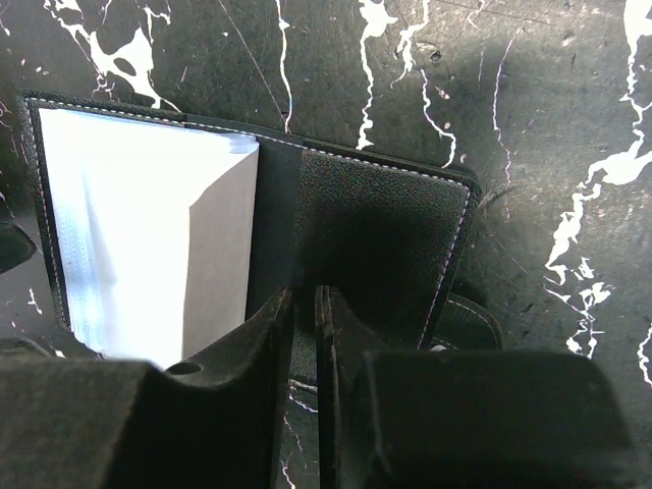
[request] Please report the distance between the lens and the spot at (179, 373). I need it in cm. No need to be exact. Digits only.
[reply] 4
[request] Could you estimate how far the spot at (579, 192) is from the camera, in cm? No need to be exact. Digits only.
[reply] 12
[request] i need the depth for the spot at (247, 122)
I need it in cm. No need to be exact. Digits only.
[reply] 14
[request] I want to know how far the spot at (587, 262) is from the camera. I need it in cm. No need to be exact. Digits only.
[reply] 12
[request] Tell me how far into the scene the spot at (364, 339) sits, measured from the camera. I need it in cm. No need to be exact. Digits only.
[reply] 9
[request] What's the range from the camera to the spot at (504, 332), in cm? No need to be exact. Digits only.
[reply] 14
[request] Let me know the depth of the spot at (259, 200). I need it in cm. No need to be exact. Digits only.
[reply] 15
